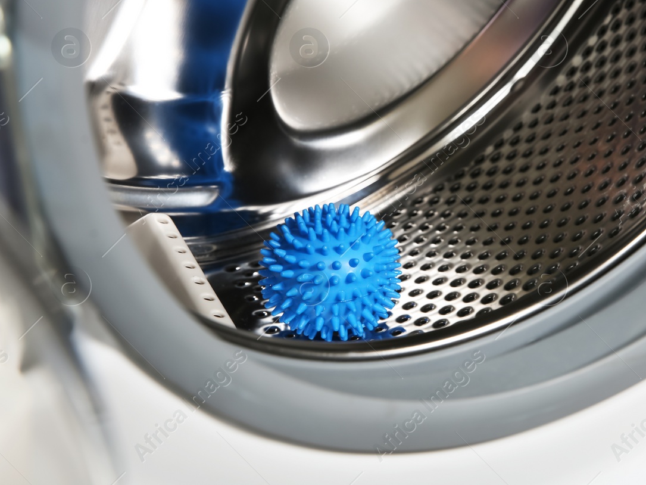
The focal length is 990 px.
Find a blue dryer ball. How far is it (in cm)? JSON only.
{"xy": [331, 271], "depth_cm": 46.9}
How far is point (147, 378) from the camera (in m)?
0.32
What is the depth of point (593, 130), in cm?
57.4
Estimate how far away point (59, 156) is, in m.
0.30
